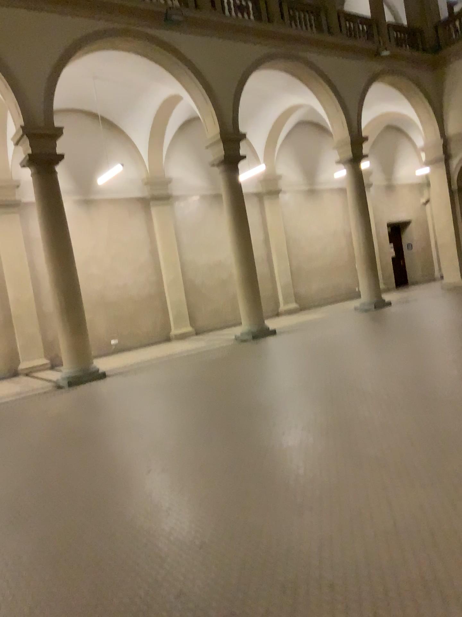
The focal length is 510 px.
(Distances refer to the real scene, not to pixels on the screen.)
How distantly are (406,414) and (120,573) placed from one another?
113 inches

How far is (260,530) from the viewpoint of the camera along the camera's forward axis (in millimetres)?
2949

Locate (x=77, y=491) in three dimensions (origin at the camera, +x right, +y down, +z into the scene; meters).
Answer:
(-1.20, 1.48, 4.00)

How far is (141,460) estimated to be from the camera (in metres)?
4.54

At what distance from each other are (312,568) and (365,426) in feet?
6.99

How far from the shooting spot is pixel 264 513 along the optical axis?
3152mm

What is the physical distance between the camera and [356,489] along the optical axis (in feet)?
10.8

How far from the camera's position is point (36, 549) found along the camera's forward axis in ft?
10.3

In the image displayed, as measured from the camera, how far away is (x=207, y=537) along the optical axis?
2.96 meters

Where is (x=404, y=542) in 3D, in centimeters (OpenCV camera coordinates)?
(89, 122, 260)

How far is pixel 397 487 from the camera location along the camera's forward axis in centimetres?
325

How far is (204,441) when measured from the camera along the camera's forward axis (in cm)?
478

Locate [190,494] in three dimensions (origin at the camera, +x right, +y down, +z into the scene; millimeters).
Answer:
(-282, 1362, 3633)

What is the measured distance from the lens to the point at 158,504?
3543mm
